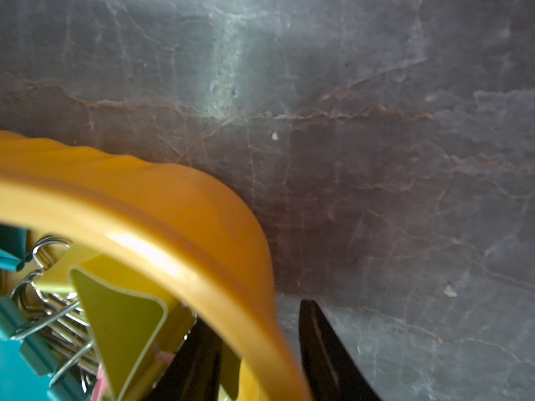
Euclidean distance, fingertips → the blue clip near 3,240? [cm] 11.0 cm
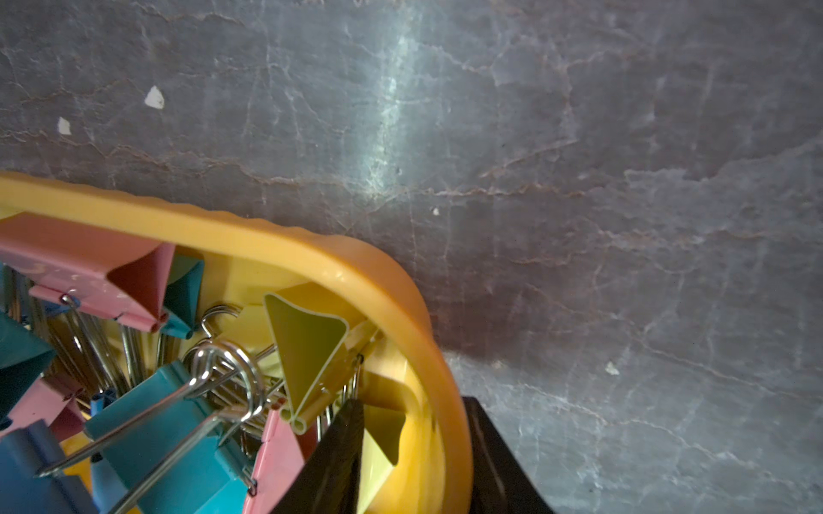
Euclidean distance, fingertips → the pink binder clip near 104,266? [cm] 10.4 cm
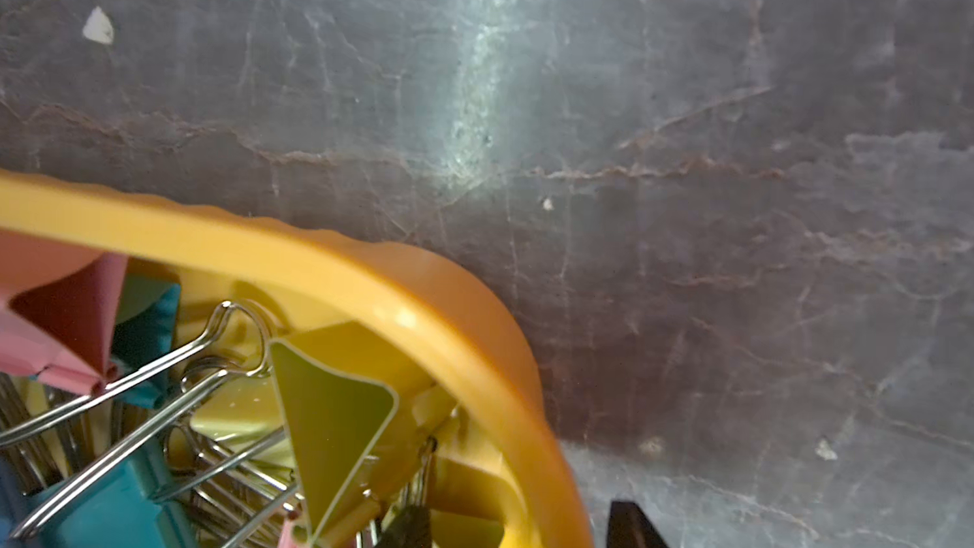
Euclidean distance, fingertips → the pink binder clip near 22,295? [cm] 11.1 cm
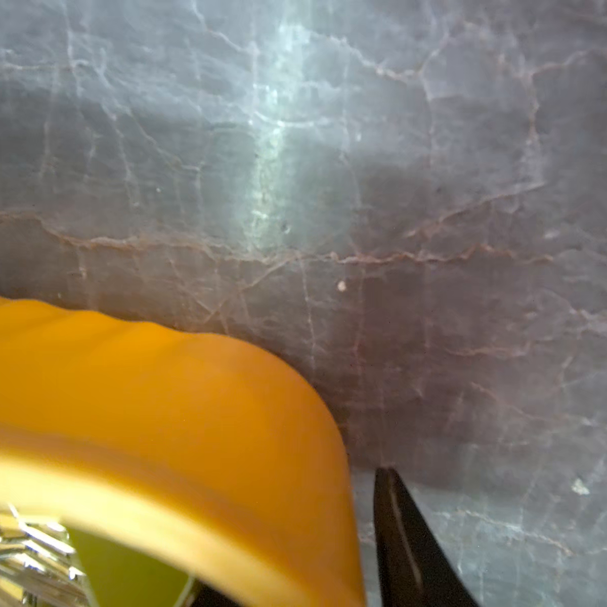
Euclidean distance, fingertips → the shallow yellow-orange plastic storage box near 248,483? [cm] 4.0 cm
